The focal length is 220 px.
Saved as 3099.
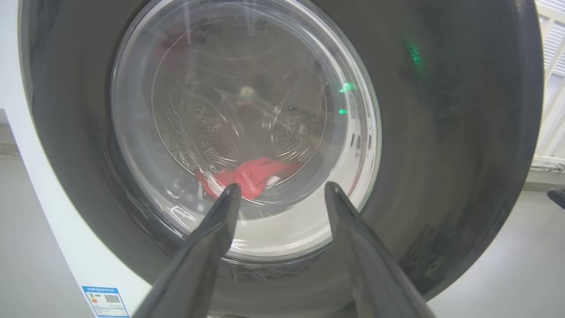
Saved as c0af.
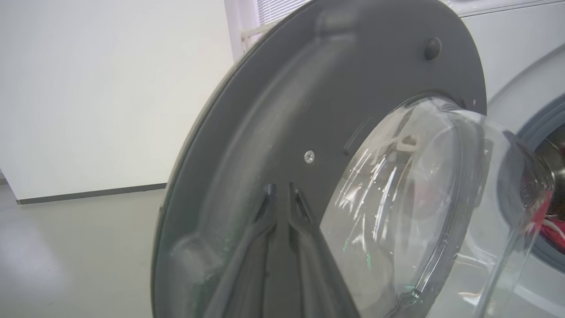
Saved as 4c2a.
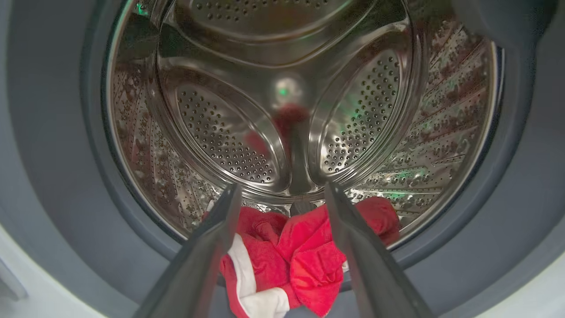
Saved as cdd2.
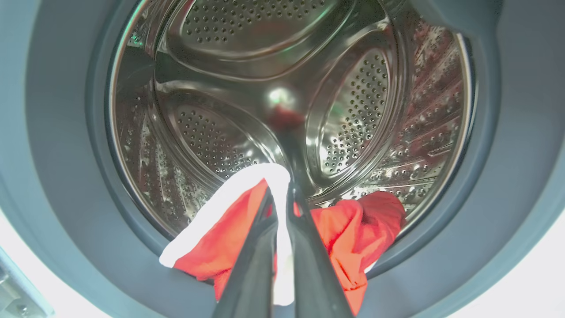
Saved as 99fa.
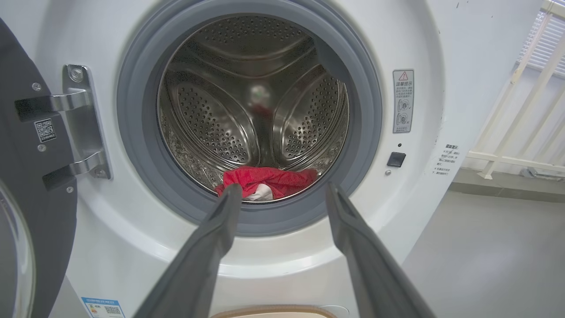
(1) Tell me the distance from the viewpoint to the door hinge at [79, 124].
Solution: ~0.230 meters.
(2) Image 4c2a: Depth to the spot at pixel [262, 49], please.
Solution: ~0.360 meters.
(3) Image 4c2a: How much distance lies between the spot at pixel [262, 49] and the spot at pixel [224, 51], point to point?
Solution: ~0.064 meters.
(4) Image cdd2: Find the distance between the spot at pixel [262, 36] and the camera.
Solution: ~0.365 meters.
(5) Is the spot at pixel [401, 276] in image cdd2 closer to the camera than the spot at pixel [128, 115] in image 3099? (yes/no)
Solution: Yes.
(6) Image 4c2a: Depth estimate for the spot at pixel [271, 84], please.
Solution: ~0.389 meters.
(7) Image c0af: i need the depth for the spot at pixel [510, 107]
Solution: ~0.309 meters.
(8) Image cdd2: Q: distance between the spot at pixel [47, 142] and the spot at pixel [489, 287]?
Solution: ~0.287 meters.
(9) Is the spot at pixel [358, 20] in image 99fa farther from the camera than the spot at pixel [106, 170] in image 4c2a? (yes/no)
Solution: Yes.
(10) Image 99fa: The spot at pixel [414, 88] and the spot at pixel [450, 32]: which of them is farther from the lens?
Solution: The spot at pixel [414, 88].
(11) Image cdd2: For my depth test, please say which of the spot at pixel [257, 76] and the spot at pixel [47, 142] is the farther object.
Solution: The spot at pixel [257, 76].
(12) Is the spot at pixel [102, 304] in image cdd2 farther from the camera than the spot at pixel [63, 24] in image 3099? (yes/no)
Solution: No.
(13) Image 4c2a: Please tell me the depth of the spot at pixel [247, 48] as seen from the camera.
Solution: ~0.359 meters.
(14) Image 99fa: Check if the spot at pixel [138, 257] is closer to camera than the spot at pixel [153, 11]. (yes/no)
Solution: No.
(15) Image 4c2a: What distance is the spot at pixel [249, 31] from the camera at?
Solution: ~0.339 meters.
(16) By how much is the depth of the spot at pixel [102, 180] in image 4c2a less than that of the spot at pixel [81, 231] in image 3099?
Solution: 0.184 meters.
